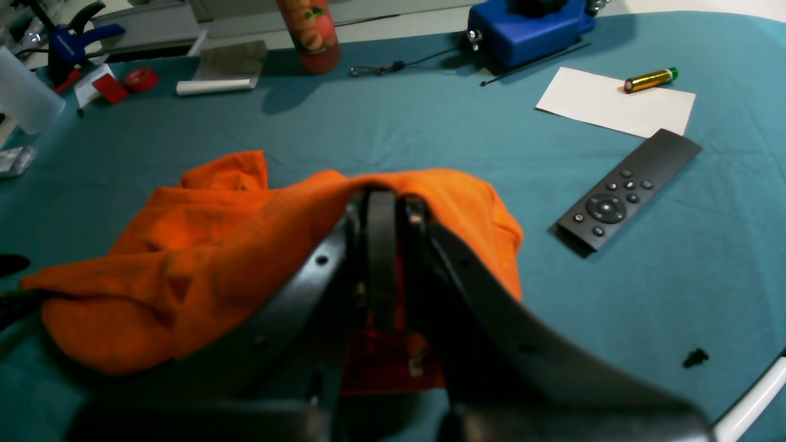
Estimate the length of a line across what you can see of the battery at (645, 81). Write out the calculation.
Real size ~ 6.0 cm
Endpoints: (623, 87), (677, 73)
Apparent size = sqrt((677 - 623)**2 + (87 - 73)**2) = 56 px
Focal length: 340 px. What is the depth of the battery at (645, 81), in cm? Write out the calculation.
Depth = focal length * real size / apparent size = 340 * 6.0 / 56 = 36.4 cm
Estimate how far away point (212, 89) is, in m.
0.470
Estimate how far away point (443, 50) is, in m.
0.451
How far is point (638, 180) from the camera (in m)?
0.305
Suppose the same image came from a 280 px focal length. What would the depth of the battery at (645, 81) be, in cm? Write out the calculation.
Depth = focal length * real size / apparent size = 280 * 6.0 / 56 = 30.0 cm
